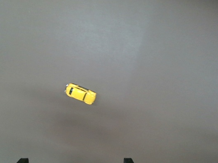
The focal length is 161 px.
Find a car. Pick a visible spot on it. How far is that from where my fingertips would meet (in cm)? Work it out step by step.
Where the fingertips would meet: pixel (76, 161), depth ~ 16.4 cm
Car: pixel (80, 94), depth ~ 53.8 cm
Forward = object depth - fingertip depth = 53.8 - 16.4 = 37.4 cm
Right of the fingertips ~ -1.0 cm
Down from the fingertips ~ -8.4 cm
Distance = sqrt(forward**2 + right**2 + down**2) = sqrt(37.4**2 + (-1.0)**2 + (-8.4)**2) = 38.3 cm
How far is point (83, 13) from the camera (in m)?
0.509
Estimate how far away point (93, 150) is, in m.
0.626
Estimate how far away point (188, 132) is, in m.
0.590
